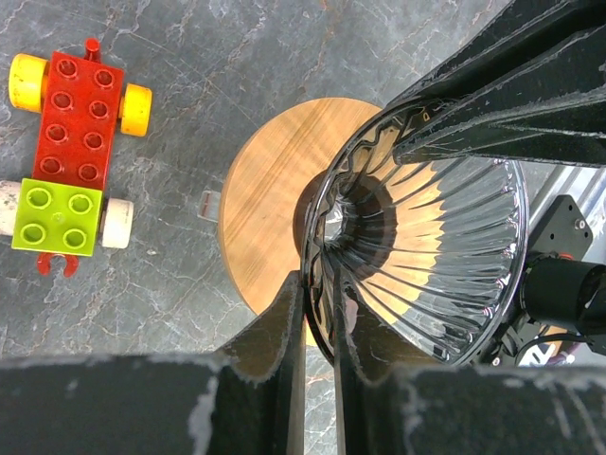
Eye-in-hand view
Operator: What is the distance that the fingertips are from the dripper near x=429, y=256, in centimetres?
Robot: ~6.9cm
